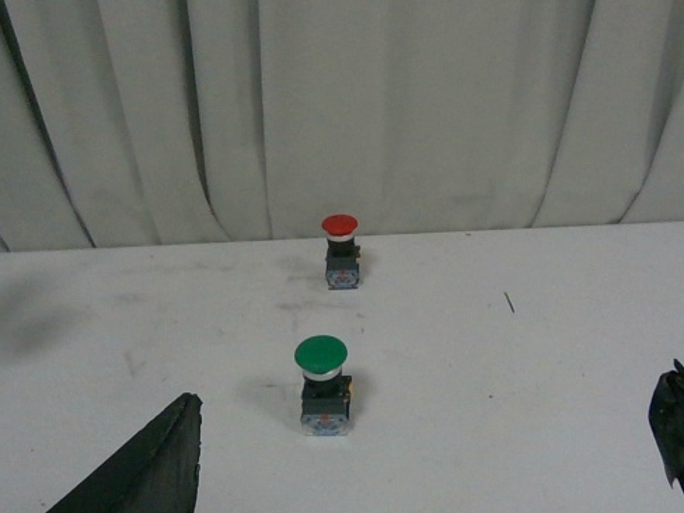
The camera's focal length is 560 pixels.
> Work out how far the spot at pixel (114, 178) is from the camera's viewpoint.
66 centimeters
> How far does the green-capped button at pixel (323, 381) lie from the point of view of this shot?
40 centimeters
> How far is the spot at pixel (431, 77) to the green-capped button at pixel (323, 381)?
36 centimeters
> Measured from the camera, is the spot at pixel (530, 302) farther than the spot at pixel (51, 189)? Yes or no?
No
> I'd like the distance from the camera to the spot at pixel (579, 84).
60 centimeters
